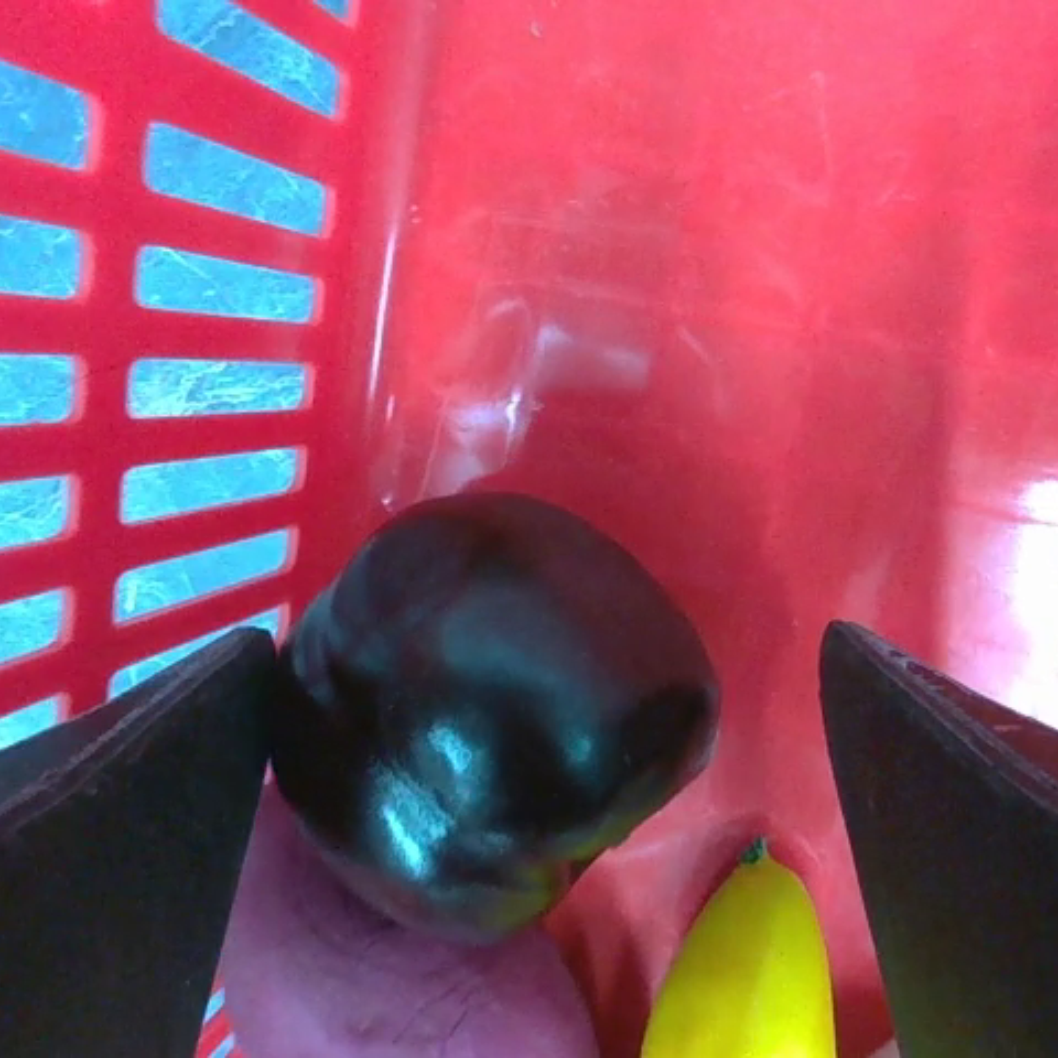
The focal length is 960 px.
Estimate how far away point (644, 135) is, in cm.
15.5
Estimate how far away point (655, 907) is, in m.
0.179
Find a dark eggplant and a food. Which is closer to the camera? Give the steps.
Dark eggplant: pixel (492, 721), depth ≈ 11.9 cm
Food: pixel (746, 992), depth ≈ 15.0 cm
Depths: 11.9 < 15.0
Closer to the camera: dark eggplant
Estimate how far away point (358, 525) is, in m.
0.180
